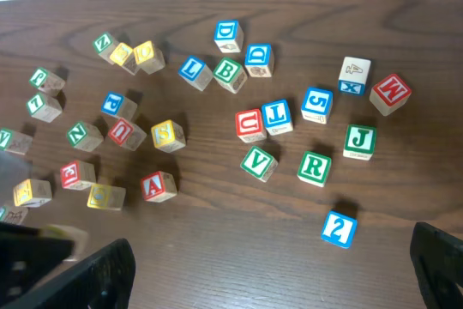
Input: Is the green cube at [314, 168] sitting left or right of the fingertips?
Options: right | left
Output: right
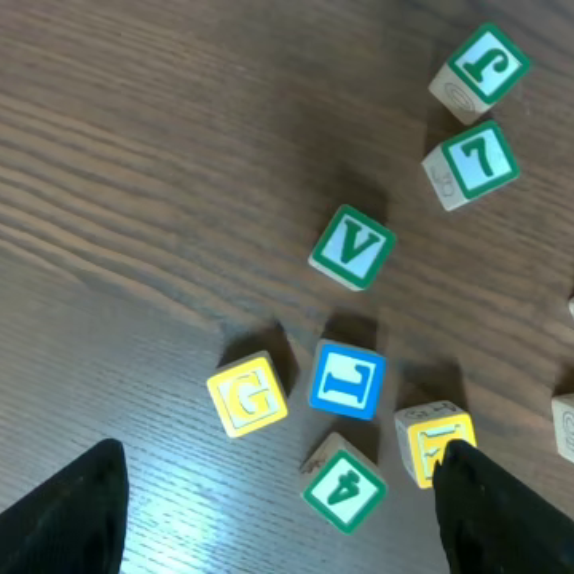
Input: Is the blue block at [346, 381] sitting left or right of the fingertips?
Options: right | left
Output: right
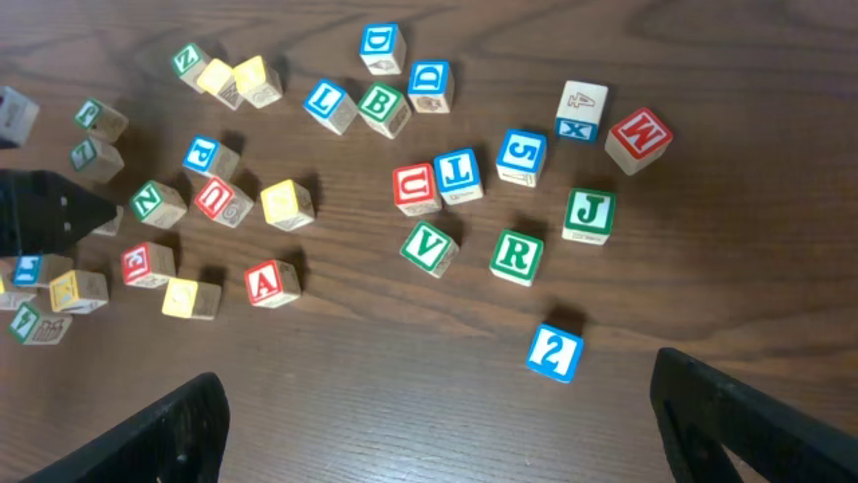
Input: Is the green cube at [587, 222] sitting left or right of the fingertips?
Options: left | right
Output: right
